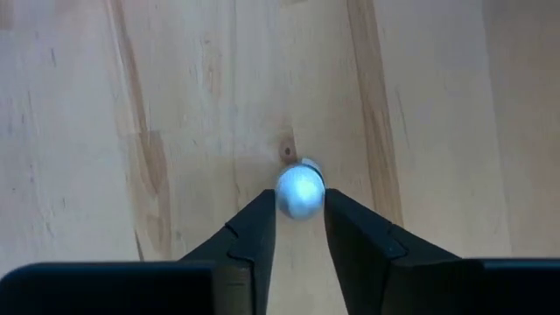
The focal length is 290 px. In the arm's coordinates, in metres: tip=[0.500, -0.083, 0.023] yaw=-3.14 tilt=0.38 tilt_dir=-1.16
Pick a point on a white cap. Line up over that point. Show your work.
White cap: pixel (299, 190)
Spot straight below the gripper: (306, 205)
Gap right in the picture ≈ -0.003 m
Gap up in the picture ≈ 0.006 m
Picture right, in the arm's axes = (cos(yaw), sin(yaw)) = (cos(-3.14), sin(-3.14)) = (-1.000, -0.002)
Picture up, in the arm's axes = (-sin(yaw), cos(yaw)) = (0.002, -1.000)
Move = gap right × picture right + gap up × picture up = -0.003 × (-1.000, -0.002) + 0.006 × (0.002, -1.000) = (0.003, -0.006) m
Goal = tip + move = (0.500, -0.083) + (0.003, -0.006) = (0.503, -0.089) m
Length of the move = √(0.003² + (-0.006)²) = 0.007 m
Already lined up (within 0.02 m)? 0.007 < 0.02, so yes
